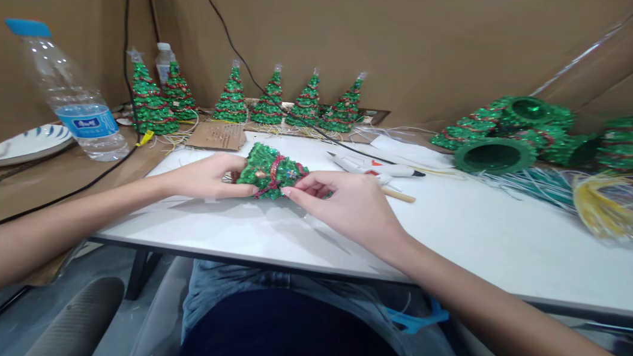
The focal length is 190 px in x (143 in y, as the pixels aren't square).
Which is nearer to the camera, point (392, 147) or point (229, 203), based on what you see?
point (229, 203)

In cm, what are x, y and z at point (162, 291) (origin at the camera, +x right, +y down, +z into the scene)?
(-33.0, 34.2, 34.5)

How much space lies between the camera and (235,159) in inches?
7.97

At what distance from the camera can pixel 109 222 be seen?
0.135 metres

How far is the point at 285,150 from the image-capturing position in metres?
0.437

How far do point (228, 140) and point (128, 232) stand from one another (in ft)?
0.973

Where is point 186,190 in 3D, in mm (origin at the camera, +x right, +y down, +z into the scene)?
(-133, 18, 171)

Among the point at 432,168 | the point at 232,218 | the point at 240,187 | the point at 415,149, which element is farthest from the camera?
the point at 415,149

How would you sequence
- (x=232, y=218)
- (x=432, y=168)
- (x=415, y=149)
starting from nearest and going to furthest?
(x=232, y=218)
(x=432, y=168)
(x=415, y=149)

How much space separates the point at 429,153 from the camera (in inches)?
22.60

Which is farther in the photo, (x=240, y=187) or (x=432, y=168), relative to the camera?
(x=432, y=168)

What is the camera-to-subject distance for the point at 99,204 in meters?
0.125

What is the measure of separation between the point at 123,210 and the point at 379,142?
57.7 centimetres

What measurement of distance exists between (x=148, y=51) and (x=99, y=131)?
418mm

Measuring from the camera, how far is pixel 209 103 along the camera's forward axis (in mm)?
542

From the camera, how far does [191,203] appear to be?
22.1 centimetres

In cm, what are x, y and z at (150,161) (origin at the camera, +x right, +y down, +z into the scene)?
(-27.7, -3.7, 25.5)

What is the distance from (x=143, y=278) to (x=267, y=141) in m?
0.857

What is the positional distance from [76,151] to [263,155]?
36.7 cm

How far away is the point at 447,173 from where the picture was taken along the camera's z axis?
507 mm

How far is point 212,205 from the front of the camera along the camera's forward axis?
231 mm

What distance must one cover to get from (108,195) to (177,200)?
90mm

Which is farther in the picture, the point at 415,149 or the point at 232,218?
the point at 415,149
